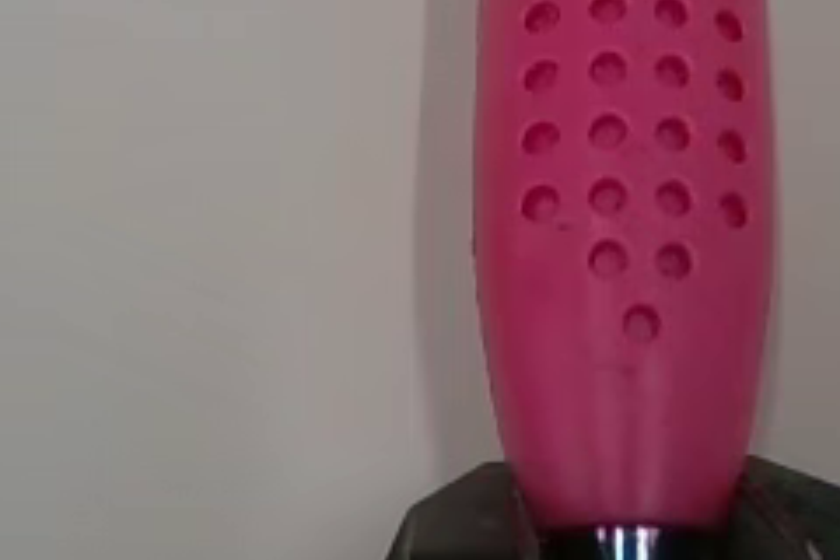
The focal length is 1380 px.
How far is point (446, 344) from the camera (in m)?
0.101
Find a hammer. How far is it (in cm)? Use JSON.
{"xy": [621, 54], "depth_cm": 9.2}
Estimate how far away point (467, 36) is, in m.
0.109
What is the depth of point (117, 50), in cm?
10.6
